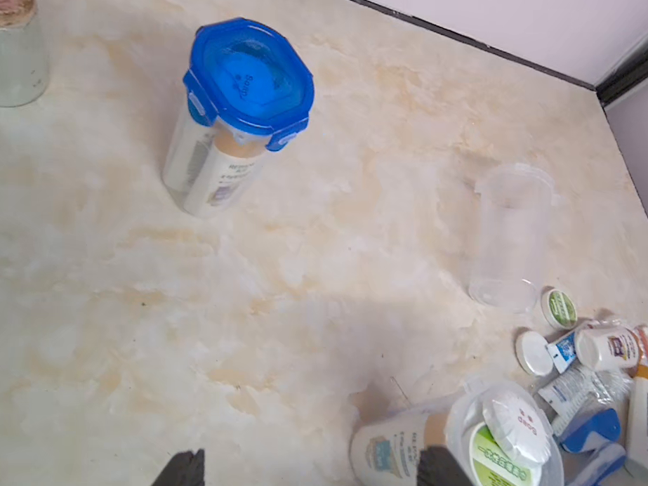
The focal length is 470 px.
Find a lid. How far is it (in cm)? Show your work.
Pixel: (251, 83)
Edge pixels: (191, 49), (310, 109)
Apparent size = sqrt((310 - 191)**2 + (109 - 49)**2) = 133 px
True size ~ 8.3 cm
Depth = focal length * true size / apparent size = 470 * 8.3 / 133 = 29.3 cm
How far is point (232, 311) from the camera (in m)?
0.389
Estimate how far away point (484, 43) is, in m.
0.802
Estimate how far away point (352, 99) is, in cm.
56.1
